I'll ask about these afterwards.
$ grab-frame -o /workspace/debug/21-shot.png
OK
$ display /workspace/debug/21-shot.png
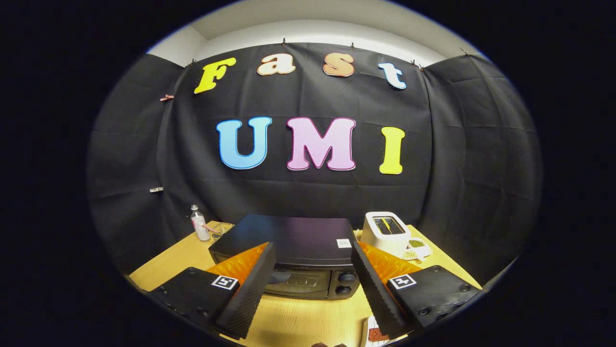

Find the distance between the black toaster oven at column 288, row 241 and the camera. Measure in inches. 12.4 inches.
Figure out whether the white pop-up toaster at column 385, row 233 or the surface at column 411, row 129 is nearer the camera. The white pop-up toaster at column 385, row 233.
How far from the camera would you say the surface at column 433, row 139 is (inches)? 31.3 inches.
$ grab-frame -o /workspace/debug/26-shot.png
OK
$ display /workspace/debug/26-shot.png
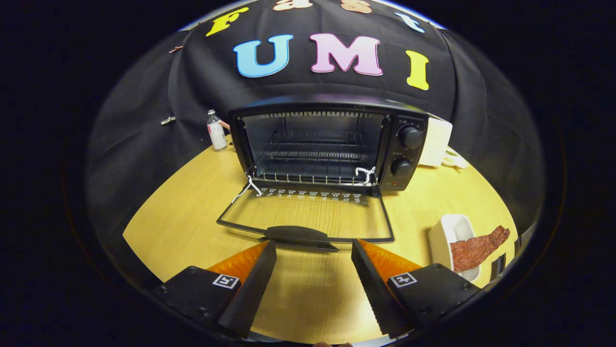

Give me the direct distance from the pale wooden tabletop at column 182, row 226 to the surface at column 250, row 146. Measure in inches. 10.0 inches.
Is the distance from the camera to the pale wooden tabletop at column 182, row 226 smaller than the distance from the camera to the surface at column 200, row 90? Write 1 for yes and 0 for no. 1
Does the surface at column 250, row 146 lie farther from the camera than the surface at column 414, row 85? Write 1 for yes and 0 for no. 0
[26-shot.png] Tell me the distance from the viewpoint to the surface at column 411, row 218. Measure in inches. 9.1 inches.
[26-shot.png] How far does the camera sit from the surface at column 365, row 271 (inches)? 3.7 inches.
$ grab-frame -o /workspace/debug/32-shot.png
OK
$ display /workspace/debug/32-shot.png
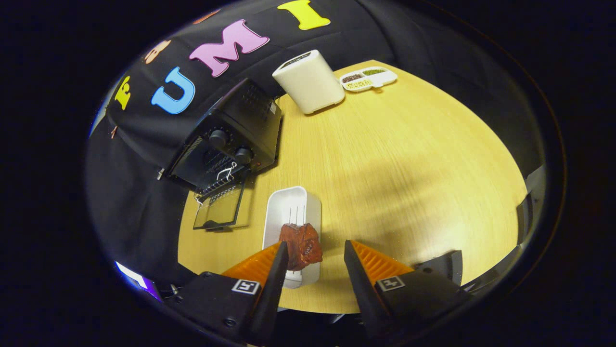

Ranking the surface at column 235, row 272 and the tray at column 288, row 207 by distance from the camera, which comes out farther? The tray at column 288, row 207.
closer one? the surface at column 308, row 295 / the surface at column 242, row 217 The surface at column 308, row 295.
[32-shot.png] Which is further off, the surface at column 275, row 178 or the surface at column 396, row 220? The surface at column 275, row 178.
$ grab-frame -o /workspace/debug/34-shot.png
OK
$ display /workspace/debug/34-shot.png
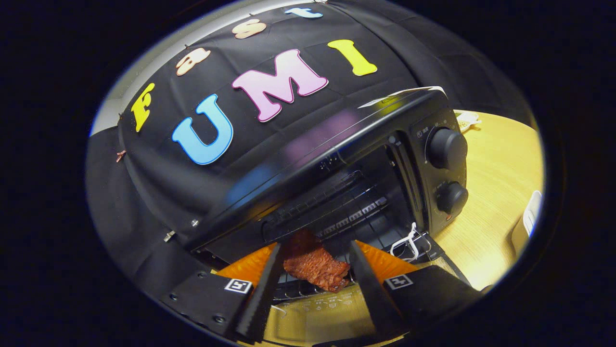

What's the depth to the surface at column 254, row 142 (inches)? 24.2 inches.
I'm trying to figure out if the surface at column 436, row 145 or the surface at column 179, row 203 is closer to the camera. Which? The surface at column 436, row 145.
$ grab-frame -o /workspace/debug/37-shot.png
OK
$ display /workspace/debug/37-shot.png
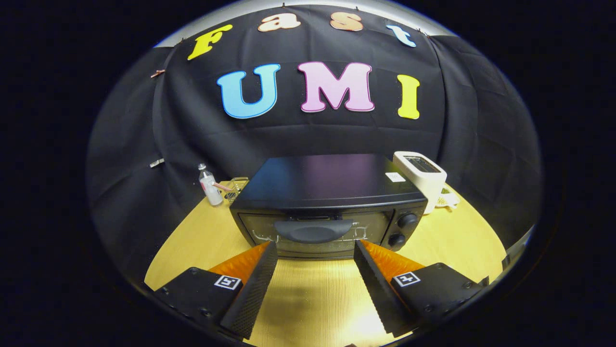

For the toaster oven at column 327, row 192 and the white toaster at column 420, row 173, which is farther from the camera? The white toaster.
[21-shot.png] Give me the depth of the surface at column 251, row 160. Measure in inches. 30.0 inches.
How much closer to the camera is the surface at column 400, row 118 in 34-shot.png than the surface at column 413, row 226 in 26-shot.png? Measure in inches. 5.2 inches.
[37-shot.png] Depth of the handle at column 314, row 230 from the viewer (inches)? 8.5 inches.
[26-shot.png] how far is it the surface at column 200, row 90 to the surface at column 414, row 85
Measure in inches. 47.2 inches.
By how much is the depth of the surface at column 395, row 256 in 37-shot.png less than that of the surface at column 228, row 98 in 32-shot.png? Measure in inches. 5.4 inches.
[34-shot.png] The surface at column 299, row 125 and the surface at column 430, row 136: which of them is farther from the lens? The surface at column 299, row 125.
